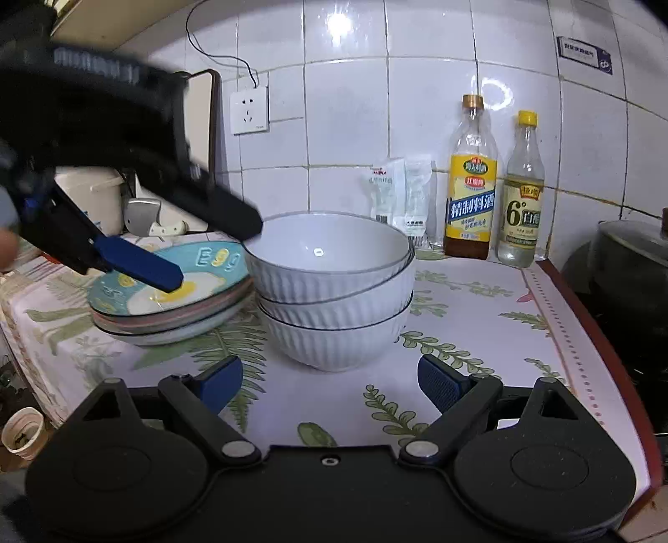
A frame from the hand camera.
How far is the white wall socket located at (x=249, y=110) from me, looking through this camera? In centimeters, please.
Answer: About 51.7 centimeters
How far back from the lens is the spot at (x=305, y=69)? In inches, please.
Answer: About 18.0 inches
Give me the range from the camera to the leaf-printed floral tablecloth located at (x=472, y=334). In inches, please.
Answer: About 10.7 inches
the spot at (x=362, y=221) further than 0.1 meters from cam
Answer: Yes
